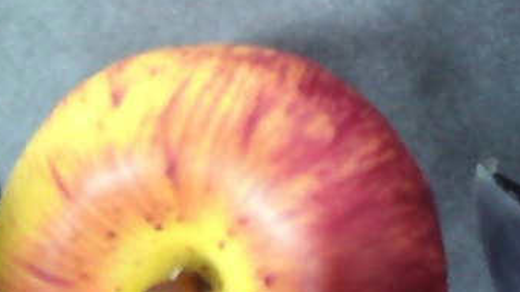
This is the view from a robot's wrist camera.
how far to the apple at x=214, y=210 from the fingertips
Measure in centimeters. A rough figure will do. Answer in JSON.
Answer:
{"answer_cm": 4}
